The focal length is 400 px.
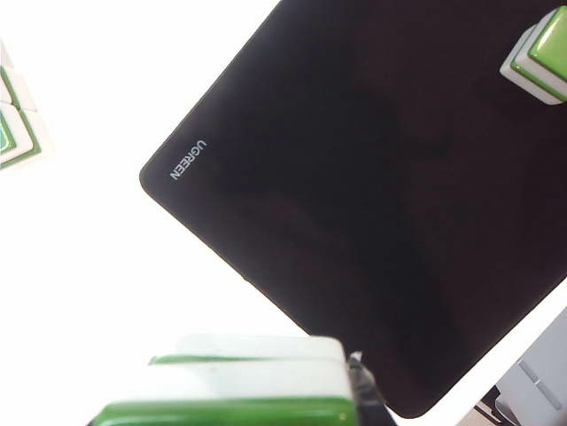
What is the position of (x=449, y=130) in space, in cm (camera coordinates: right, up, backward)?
(11.2, 5.9, -28.6)

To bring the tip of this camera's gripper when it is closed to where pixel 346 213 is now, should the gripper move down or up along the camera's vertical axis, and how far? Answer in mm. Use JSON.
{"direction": "up", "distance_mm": 38}

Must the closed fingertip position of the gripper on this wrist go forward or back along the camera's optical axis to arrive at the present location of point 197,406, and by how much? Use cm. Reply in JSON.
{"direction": "back", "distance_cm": 2.8}

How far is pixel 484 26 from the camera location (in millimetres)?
277

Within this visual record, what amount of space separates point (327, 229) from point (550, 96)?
171 millimetres

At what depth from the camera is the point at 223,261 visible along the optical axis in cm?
31.0

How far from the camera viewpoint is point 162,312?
318 millimetres

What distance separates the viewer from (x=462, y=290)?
11.83 inches

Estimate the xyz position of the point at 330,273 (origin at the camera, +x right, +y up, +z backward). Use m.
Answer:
(0.030, -0.045, -0.304)

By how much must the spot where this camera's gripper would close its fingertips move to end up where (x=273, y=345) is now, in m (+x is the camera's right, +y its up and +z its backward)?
(0.005, 0.006, -0.002)

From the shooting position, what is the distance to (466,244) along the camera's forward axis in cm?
29.6

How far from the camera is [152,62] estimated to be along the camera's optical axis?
29.5 centimetres

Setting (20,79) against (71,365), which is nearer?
(20,79)

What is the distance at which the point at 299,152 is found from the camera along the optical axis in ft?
0.964

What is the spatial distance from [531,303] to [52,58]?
39.8 centimetres

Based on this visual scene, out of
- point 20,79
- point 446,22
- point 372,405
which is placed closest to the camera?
point 372,405

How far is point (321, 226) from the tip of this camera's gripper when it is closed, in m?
0.209

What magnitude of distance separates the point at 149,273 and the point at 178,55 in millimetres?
166

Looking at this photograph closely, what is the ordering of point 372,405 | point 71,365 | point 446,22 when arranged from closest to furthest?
point 372,405
point 446,22
point 71,365

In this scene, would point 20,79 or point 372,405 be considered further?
point 20,79

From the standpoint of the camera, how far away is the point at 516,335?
12.05 inches

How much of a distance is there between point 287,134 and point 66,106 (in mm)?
167

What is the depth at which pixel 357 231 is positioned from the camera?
29.9 centimetres

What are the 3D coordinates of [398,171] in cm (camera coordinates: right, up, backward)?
(7.8, 3.1, -29.2)

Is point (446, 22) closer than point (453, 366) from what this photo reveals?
Yes

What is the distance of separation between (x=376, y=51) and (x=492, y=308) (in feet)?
0.673

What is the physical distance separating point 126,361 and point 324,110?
0.251 meters
